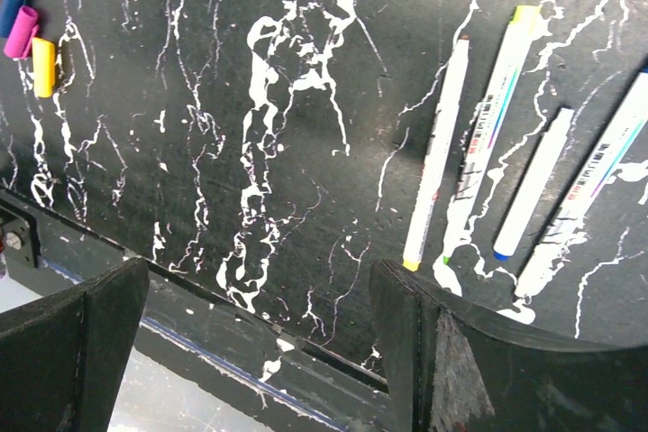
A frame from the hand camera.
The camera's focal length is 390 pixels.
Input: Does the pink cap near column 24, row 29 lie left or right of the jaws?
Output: left
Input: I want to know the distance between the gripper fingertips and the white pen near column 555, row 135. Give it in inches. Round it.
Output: about 6 in
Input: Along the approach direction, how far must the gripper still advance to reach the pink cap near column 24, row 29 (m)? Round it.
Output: about 0.20 m
